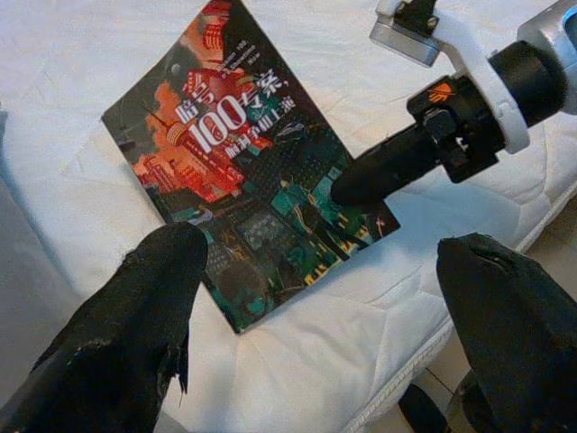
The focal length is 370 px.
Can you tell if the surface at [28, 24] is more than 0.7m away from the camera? No.
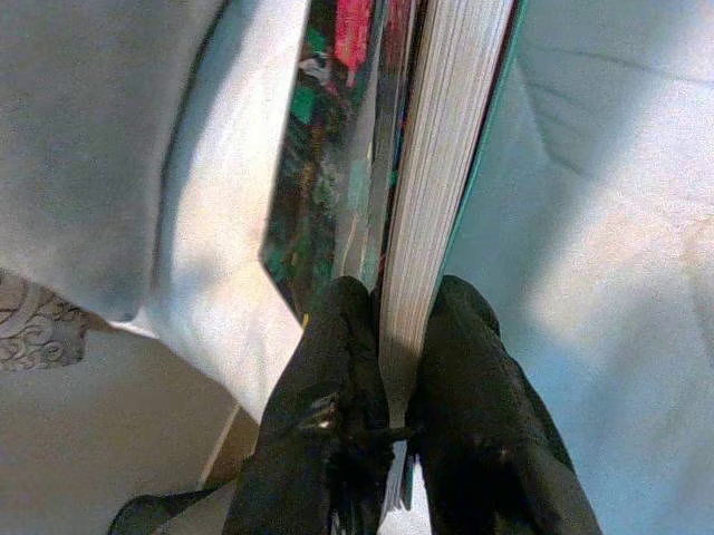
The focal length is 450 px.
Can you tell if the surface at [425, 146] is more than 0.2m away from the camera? No.
